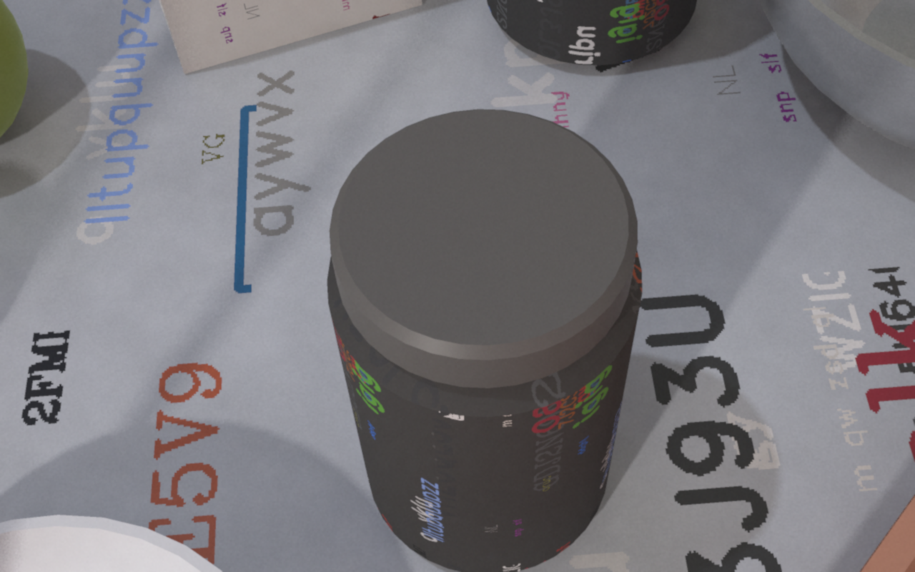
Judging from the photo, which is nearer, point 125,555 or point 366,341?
point 366,341

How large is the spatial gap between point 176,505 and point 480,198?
0.481ft

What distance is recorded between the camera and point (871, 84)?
0.333m

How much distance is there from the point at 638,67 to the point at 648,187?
5.3 cm

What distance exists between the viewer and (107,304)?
36.7 cm

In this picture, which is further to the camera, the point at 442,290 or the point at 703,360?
the point at 703,360

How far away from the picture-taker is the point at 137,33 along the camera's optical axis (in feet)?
1.414

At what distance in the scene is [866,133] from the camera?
1.298 ft

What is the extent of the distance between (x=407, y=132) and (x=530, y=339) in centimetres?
5.6

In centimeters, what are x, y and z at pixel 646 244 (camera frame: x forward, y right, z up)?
(37.4, 5.9, 1.3)

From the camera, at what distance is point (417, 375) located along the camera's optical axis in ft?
0.771

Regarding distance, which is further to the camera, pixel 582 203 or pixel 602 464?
pixel 602 464

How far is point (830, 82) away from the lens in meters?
0.350

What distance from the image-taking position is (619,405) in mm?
274

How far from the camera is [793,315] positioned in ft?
1.174

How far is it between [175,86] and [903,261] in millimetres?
250

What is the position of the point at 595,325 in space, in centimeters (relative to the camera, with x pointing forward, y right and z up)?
(22.6, 2.6, -0.8)
